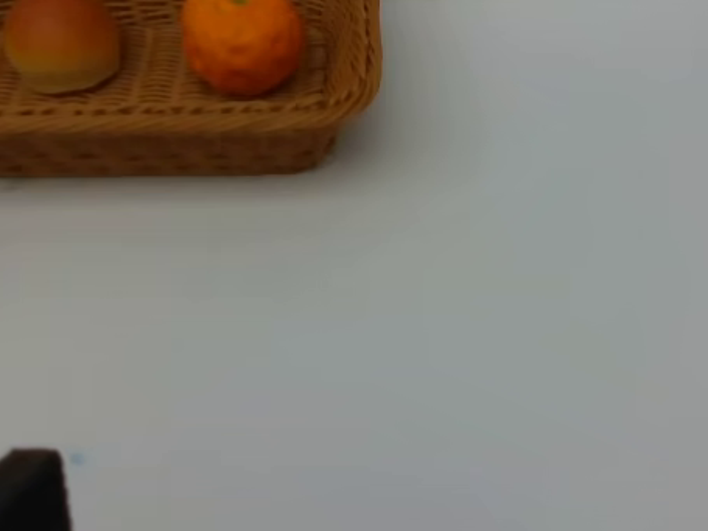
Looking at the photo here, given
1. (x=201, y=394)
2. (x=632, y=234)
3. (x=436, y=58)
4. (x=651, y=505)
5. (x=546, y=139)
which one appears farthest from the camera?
(x=436, y=58)

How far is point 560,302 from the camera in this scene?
47.2 cm

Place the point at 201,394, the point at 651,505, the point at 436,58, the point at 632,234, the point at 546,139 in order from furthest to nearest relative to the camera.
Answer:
the point at 436,58, the point at 546,139, the point at 632,234, the point at 201,394, the point at 651,505

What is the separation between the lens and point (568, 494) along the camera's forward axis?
1.320 feet

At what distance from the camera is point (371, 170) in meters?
0.544

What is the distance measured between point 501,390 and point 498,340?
0.029 m

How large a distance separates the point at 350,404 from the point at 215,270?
0.113 m

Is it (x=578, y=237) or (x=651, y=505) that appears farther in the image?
(x=578, y=237)

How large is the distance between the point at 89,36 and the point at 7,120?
0.101 m

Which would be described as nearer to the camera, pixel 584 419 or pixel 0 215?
pixel 584 419

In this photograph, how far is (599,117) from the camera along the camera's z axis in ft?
1.859

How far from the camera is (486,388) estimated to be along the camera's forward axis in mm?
440

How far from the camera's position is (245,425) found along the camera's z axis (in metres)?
0.433

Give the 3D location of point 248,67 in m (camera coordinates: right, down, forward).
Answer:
(-0.061, -0.114, 0.540)

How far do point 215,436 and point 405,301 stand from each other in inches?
4.62

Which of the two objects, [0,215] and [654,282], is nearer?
[654,282]

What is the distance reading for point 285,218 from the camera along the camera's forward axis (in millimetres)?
521

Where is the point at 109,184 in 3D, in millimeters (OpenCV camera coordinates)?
(-141, -47, 546)

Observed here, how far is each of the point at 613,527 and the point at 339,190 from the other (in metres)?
0.238

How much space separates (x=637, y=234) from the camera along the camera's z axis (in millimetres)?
501

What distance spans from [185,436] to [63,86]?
25.0cm

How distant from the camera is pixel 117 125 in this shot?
0.476 m

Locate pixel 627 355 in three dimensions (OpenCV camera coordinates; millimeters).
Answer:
(131, 43, 449)
